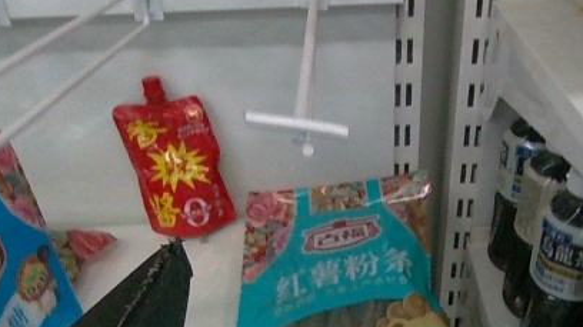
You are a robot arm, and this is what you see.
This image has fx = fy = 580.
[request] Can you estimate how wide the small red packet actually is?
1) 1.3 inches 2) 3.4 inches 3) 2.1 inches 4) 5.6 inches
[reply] 2
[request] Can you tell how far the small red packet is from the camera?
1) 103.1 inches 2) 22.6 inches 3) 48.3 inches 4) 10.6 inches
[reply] 2
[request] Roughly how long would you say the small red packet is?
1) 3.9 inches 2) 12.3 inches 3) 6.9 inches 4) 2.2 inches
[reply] 3
